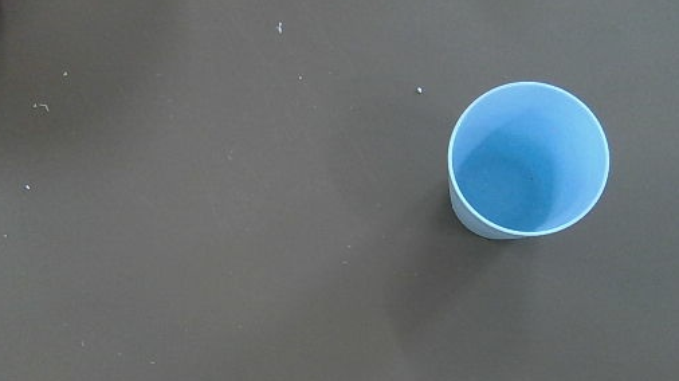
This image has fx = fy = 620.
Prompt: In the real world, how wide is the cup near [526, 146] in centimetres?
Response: Approx. 8.7 cm

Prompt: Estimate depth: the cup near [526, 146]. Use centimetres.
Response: Approx. 36.5 cm

